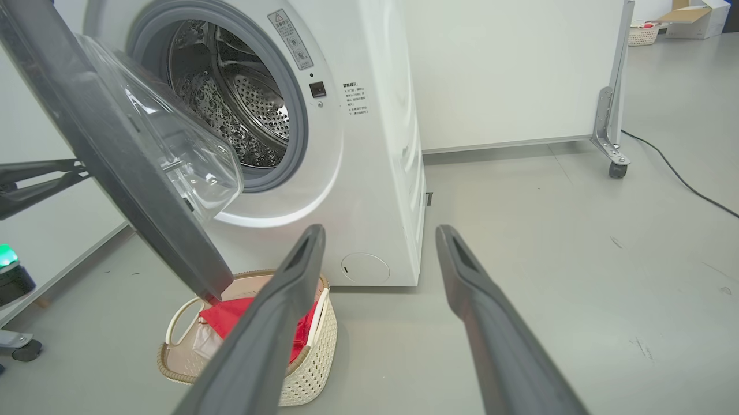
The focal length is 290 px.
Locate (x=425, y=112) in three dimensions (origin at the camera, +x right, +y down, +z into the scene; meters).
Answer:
(0.210, -0.428, 1.027)

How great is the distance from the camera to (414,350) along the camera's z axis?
563mm

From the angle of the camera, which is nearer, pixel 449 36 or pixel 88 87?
pixel 88 87

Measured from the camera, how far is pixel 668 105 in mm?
1195

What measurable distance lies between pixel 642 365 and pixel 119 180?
74.9 centimetres

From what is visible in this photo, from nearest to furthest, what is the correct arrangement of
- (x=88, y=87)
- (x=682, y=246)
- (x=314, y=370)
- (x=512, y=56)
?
(x=88, y=87)
(x=314, y=370)
(x=682, y=246)
(x=512, y=56)

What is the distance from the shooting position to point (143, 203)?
0.786 feet

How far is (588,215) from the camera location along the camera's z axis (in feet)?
2.49

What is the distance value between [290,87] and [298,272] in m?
0.44

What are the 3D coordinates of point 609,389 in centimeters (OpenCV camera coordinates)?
(38.8, 26.0, 43.2)

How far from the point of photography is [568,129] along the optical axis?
957mm

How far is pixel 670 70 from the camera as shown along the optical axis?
156.0 centimetres

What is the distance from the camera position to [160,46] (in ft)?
1.58

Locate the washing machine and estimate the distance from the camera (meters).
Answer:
(370, 173), 0.489 meters

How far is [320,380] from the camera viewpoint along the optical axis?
1.669 ft

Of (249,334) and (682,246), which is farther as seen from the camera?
(682,246)

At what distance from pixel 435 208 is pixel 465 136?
32.6 cm

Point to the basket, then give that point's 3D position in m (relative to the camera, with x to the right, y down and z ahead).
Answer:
(311,352), at (-0.093, 0.203, 0.459)

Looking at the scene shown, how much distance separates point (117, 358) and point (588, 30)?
1.59 m
